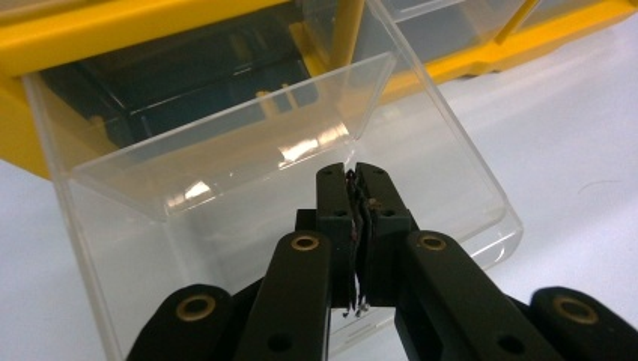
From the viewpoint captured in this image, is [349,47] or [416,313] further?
[349,47]

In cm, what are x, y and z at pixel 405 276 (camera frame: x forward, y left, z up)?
(7.3, -1.9, -2.1)

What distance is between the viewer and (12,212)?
17.9 cm

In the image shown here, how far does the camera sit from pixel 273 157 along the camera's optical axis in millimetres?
182

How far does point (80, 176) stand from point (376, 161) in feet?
0.51

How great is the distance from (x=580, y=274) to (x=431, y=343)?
19.5 cm

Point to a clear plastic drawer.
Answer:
(422,151)

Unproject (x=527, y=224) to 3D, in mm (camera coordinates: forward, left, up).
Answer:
(205, -132, -28)

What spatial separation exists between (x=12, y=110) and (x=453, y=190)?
211 millimetres

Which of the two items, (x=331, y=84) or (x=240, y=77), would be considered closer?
(x=331, y=84)

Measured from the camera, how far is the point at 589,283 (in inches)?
7.74

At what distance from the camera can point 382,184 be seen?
0.10 meters

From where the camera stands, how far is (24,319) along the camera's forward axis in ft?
0.54

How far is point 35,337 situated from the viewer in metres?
0.16

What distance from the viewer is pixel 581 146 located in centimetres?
22.7

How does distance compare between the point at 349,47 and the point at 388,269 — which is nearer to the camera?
the point at 388,269

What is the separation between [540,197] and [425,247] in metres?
0.19

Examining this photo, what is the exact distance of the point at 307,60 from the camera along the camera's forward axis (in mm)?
201
